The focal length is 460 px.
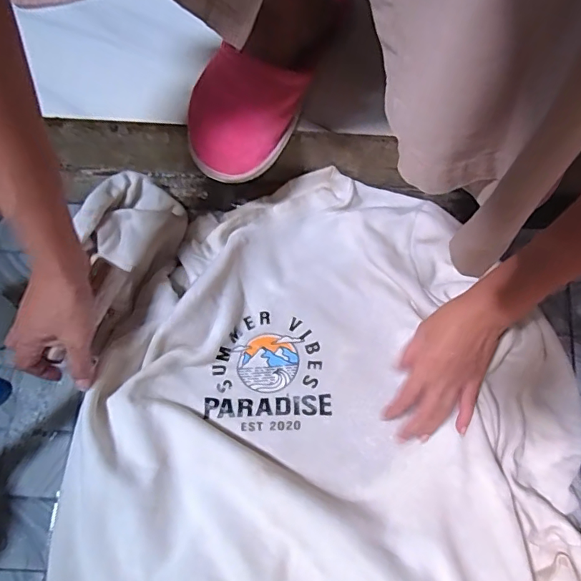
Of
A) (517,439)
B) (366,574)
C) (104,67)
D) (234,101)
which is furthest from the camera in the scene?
(104,67)

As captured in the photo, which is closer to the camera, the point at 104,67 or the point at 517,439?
the point at 517,439

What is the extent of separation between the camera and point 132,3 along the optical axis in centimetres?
60.8

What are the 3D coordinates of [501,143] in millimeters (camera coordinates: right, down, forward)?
(122, -82, 259)

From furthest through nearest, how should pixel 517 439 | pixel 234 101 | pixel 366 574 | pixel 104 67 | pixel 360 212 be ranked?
pixel 104 67 → pixel 360 212 → pixel 234 101 → pixel 517 439 → pixel 366 574

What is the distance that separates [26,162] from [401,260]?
0.346 metres

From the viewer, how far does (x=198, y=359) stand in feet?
1.650

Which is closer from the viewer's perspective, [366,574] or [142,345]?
[366,574]

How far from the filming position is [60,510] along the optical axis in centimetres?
46.7

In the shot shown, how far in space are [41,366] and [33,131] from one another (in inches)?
8.91

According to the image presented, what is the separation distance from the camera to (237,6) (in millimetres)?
345

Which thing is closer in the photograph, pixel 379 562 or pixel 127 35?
pixel 379 562

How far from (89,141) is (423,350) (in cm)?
42.7

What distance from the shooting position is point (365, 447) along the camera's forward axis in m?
0.460

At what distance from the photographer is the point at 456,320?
1.354 ft

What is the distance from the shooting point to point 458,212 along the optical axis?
539 millimetres

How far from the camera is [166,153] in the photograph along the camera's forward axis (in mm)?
573

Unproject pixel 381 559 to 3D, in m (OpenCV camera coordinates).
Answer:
(0.084, 0.247, 0.393)

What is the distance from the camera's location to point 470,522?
0.416m

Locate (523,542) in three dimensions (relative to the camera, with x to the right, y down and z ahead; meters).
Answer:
(0.222, 0.241, 0.391)

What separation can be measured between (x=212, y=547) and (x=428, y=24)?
1.482ft

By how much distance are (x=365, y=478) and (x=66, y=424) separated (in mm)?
316

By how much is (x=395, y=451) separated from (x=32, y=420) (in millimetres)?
380
